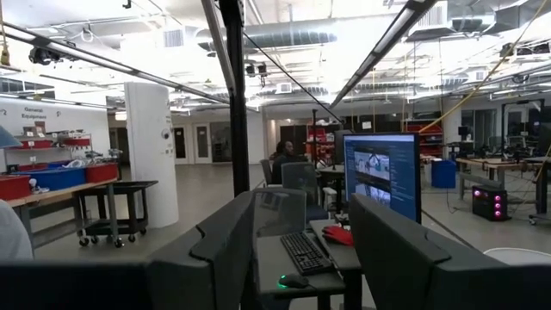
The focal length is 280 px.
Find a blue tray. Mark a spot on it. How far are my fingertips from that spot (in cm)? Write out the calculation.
Where the fingertips would meet: pixel (303, 204), depth ≈ 10.9 cm
Blue tray: pixel (58, 179), depth ≈ 310.0 cm
Ahead = object depth − fingertip depth = 310.0 − 10.9 = 299.1 cm
Right of the fingertips ≈ -245.0 cm
Down from the fingertips ≈ 23.7 cm
Total distance = √(ahead² + right² + down²) = √(299.1² + (-245.0)² + 23.7²) = 387.4 cm
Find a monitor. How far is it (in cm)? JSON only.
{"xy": [381, 155], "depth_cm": 121.9}
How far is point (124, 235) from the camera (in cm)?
418.1
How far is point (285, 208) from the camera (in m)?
2.094
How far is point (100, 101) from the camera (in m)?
5.239
